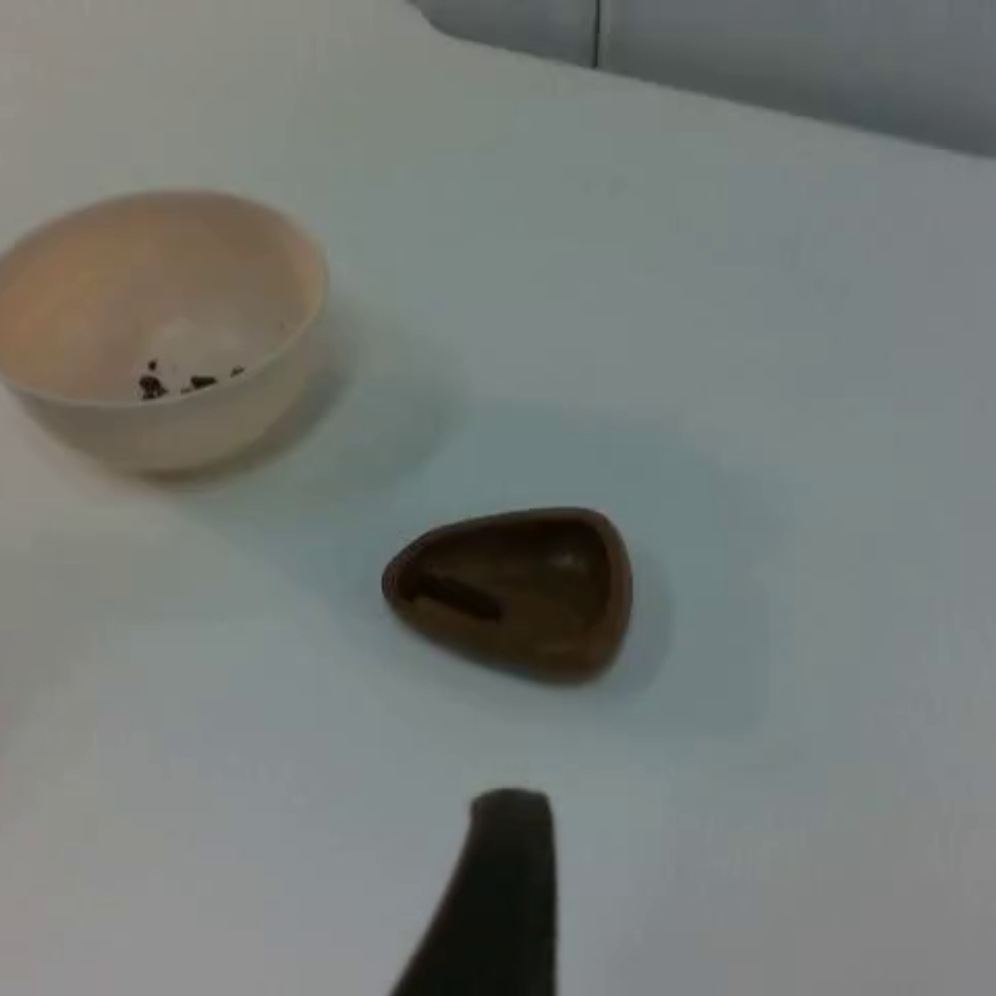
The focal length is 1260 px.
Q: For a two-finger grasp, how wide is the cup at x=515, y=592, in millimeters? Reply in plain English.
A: The cup at x=515, y=592 measures 62 millimeters across.
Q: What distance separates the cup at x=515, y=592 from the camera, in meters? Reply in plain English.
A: The cup at x=515, y=592 sits 0.495 meters from the camera.
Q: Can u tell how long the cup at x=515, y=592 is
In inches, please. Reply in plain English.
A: Based on the photo, the length of the cup at x=515, y=592 is estimated at 3.7 inches.
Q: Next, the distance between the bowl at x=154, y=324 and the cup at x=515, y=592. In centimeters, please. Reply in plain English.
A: The distance of the bowl at x=154, y=324 from the cup at x=515, y=592 is about 22.7 centimeters.
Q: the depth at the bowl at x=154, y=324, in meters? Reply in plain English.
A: The z-distance from the camera to the bowl at x=154, y=324 is 0.594 meters.
